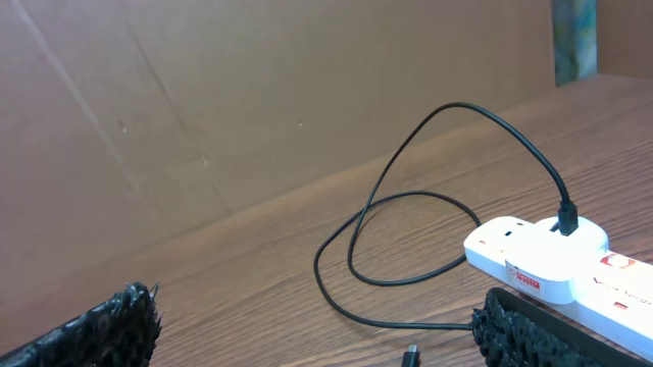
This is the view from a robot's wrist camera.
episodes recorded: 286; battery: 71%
pixel <268, 350> further from lens than the brown cardboard wall at <204, 92>
=> no
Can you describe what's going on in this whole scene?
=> A white power strip sits at the right side of a wood-grain surface, with a round white plug or adapter on it and a black cable rising from that. The cable curls in loops across the middle of the surface. A plain brown panel stands behind, and two dark, textured gripper fingers poke in from the lower edges.
the depth at pixel <168, 93>? Answer in millimetres.
=> approx. 566 millimetres
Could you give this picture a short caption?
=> A black cable loops across a tabletop to a white power strip, seen between two dark gripper fingers.
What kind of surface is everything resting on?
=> Things are resting on a brown surface with a wood-grain look.
Pixel <214, 29> farther than pixel <626, 278> by? Answer in millimetres.
=> approx. 298 millimetres
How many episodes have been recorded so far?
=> So far, 286 episodes have been recorded.
